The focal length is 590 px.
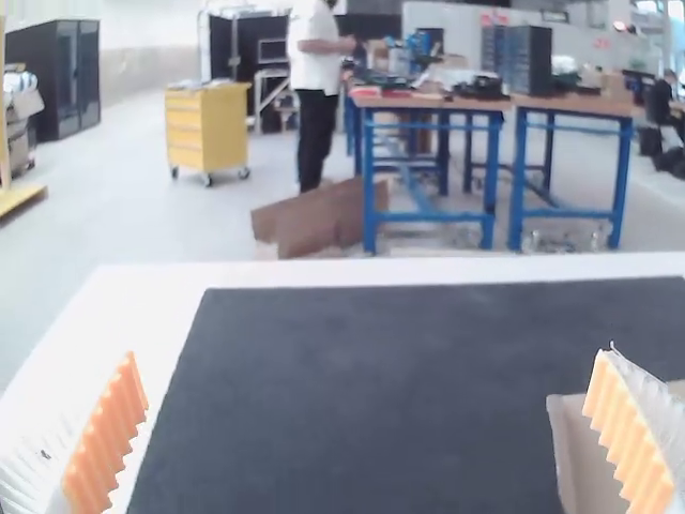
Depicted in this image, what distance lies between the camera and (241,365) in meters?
0.755

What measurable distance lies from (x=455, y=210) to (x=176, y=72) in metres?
6.264

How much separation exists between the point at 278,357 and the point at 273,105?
653.4 centimetres

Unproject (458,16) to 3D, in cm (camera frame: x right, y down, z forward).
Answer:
(126.1, -355.0, 759.6)

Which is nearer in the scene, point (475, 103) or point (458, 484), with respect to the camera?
point (458, 484)

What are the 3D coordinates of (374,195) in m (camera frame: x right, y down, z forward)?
(0.024, -0.377, 3.072)

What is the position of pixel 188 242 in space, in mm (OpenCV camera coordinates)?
(-1067, -150, 3362)

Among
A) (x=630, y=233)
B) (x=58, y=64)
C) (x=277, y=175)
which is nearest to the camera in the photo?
(x=630, y=233)

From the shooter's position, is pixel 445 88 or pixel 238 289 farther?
pixel 445 88

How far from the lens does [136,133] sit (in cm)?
731.4

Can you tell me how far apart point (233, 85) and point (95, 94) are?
4033mm

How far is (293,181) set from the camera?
476.7 centimetres

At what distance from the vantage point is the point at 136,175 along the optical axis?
16.753 feet

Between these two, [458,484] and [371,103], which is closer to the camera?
[458,484]

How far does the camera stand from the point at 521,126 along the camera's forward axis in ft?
9.815

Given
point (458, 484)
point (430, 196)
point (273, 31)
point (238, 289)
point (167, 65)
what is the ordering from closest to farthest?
1. point (458, 484)
2. point (238, 289)
3. point (430, 196)
4. point (273, 31)
5. point (167, 65)

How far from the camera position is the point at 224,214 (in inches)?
152.97

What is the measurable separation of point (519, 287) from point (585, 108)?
2405 millimetres

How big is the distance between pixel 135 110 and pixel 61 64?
1886 mm

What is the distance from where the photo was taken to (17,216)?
3.950 m

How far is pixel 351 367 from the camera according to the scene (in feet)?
2.490

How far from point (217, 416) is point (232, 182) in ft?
14.243

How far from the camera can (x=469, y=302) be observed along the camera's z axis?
94.7 cm
